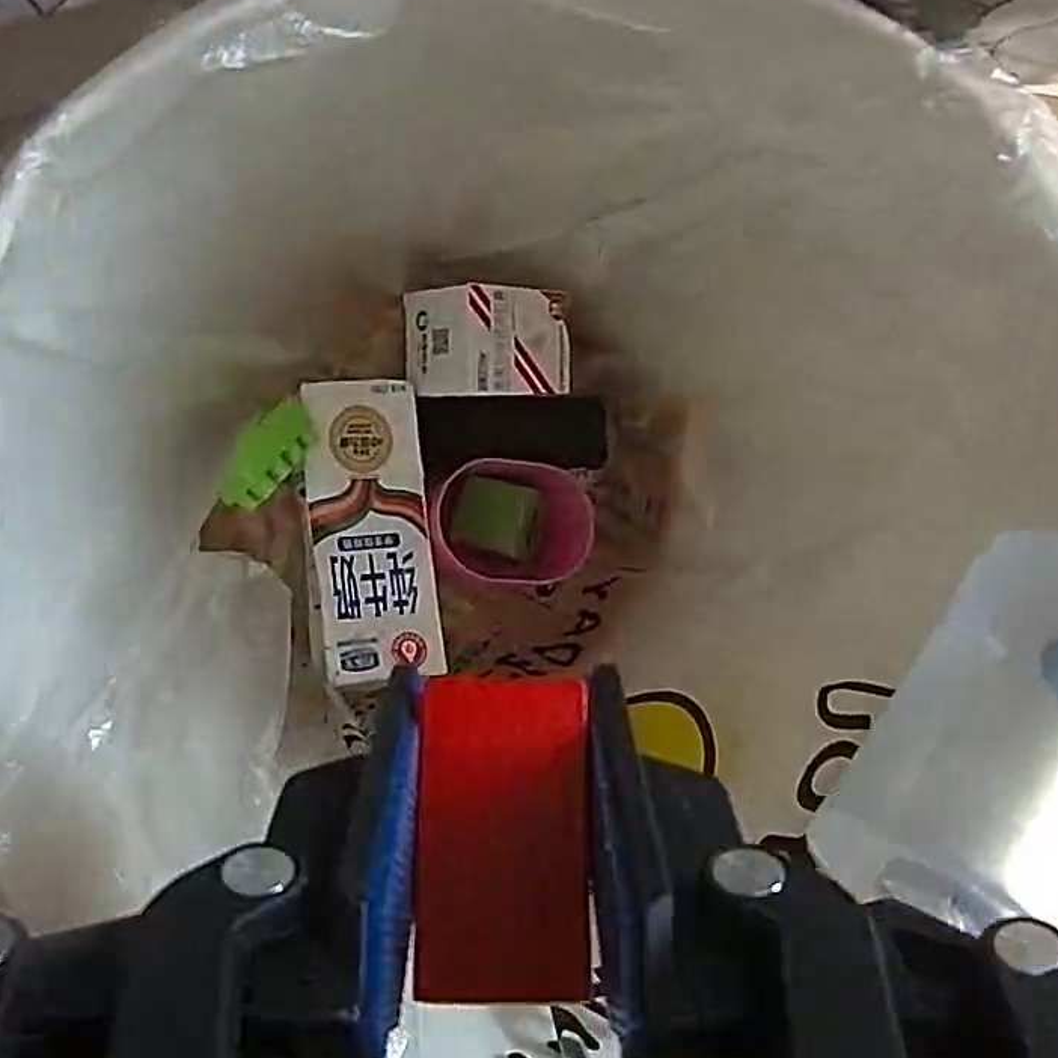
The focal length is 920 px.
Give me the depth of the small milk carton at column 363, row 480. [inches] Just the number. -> 14.1
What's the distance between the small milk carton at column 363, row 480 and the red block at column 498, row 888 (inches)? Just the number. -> 10.6
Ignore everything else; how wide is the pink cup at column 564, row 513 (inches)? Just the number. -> 2.6
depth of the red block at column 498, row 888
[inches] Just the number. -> 3.9
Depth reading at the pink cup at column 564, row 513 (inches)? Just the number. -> 14.9
